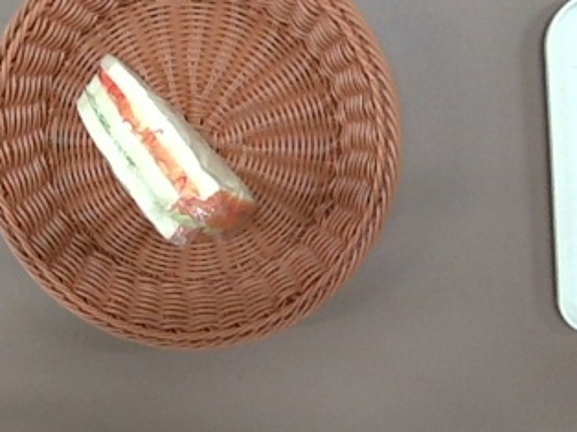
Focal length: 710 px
If the arm's fingers were set just wide enough for the round reddish-brown wicker basket near <316, 245>, would they be too narrow for the sandwich?
(A) yes
(B) no
Answer:
(B) no
Would cropping away the left half of this picture keep the sandwich in view?
(A) yes
(B) no
Answer:
(B) no
Which one would leave more free room on a small plate if set down on it, the sandwich or the round reddish-brown wicker basket near <316, 245>?
(A) the sandwich
(B) the round reddish-brown wicker basket
Answer:
(A) the sandwich
If you swept your gaze across the photo from one side edge to the other, which edge, right or left, should you start from to reach the sandwich as early as possible?
(A) right
(B) left
Answer:
(B) left
